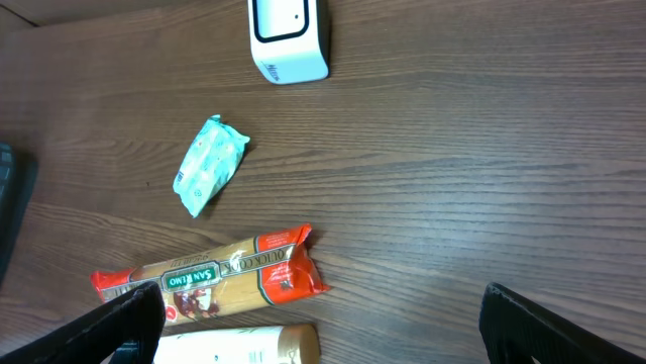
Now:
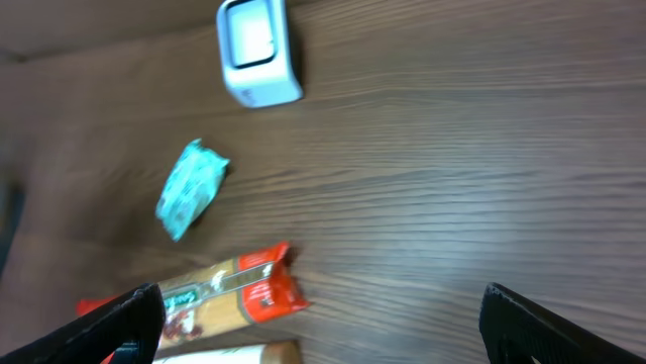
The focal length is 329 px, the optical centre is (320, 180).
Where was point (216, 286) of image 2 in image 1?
[235, 265]
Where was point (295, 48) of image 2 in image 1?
[325, 22]
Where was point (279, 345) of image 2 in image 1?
[297, 327]
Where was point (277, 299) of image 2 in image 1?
[296, 282]
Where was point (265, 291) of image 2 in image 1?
[286, 274]
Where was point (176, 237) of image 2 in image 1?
[193, 213]
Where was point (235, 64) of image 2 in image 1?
[261, 36]
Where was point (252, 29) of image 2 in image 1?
[280, 1]
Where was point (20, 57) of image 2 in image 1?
[34, 21]
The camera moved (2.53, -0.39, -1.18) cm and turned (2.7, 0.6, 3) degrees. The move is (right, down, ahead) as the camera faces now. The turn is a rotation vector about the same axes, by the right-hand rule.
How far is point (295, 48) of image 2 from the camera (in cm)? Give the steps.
In image 1: (325, 22)
Lens distortion: small
Corrected for the turn = (325, 22) rotated by (-2.7, -0.6, -3) degrees = (314, 41)
Disparity in x = 314 - 295 = 19 px
Pixels from centre = 314 - 320 = -6 px
Depth = (focal length * move right - pixels from centre * move ahead) / disparity = (329 * 2.53 - (-6) * (-1.18)) / 19 = (832.37 - 7.08) / 19 = 825.29 / 19 = 43.4 cm
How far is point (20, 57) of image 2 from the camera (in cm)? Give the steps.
In image 1: (34, 21)
Lens distortion: small
Corrected for the turn = (34, 21) rotated by (-2.7, -0.6, -3) degrees = (26, 53)
Disparity in x = 26 - 20 = 6 px, too small to triangulate
Depth by eye: about 77.8 cm
